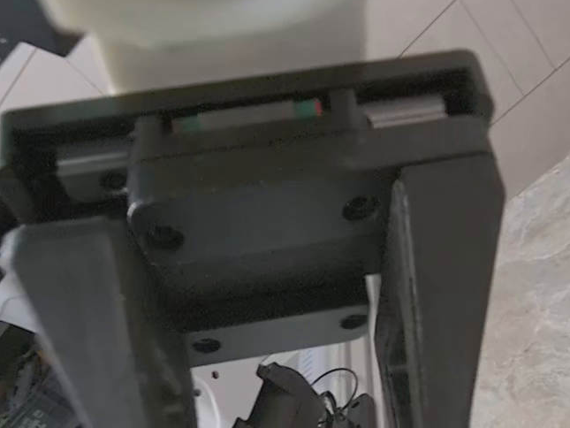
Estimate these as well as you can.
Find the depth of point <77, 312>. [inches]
Roughly 4.4 inches

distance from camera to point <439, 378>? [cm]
Roughly 10.9 centimeters

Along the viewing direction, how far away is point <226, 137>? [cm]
Roughly 12.0 centimeters

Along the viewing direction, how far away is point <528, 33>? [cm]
Roughly 64.5 centimeters

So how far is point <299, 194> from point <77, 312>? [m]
Roughly 0.046 meters

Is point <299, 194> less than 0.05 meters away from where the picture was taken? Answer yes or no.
No

